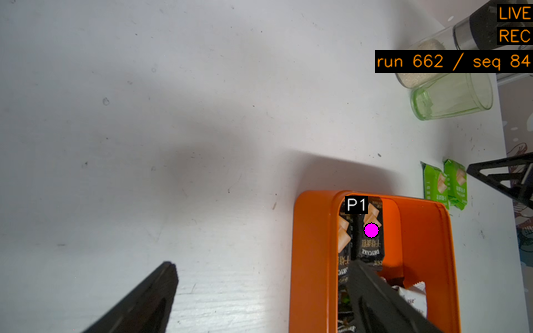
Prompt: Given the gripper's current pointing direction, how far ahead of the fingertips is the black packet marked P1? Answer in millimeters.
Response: 89

